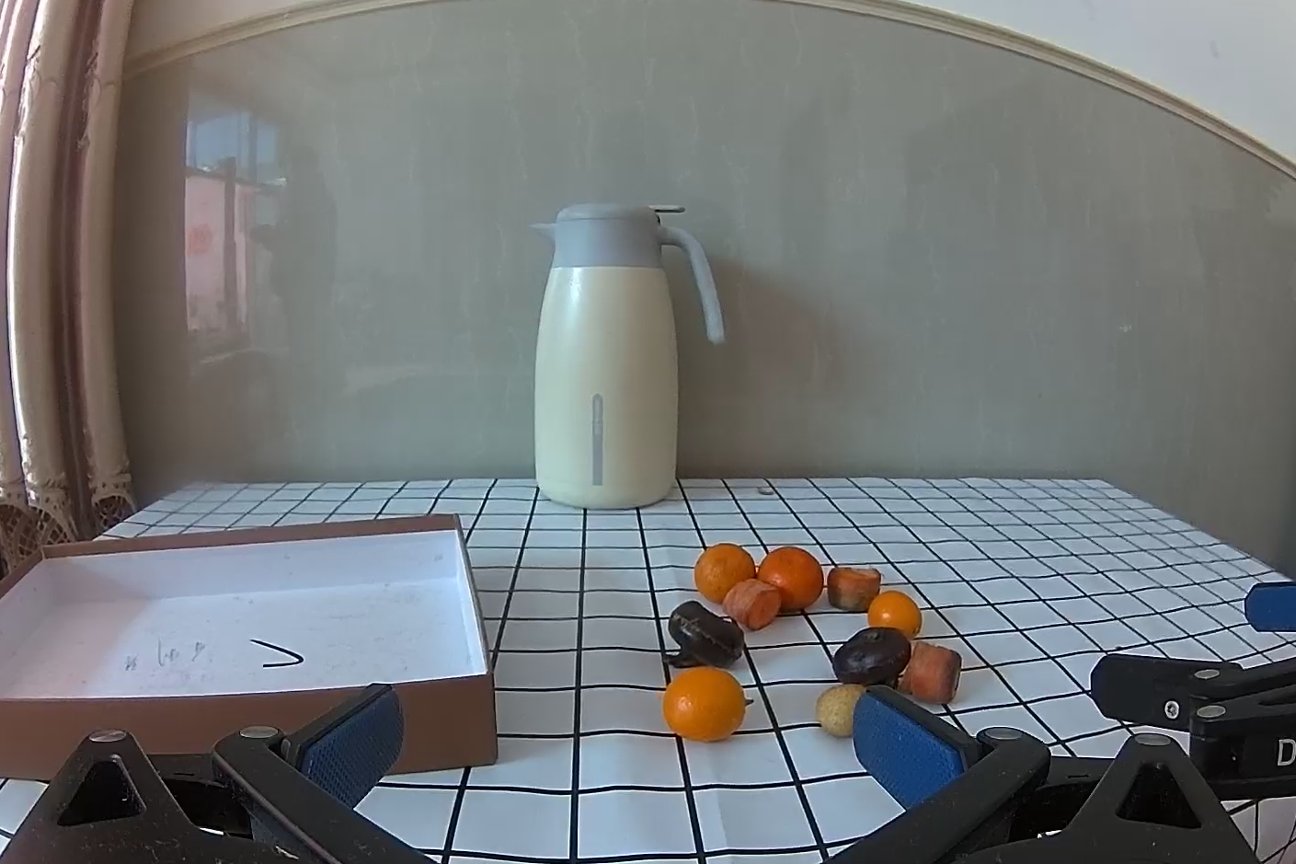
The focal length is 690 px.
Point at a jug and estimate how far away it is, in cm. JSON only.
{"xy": [608, 336], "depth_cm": 57.6}
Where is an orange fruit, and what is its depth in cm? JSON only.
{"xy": [705, 701], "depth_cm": 29.8}
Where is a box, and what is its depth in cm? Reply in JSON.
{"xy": [183, 639], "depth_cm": 36.0}
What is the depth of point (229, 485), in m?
0.69
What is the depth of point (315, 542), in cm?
43.5
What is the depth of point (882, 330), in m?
0.71
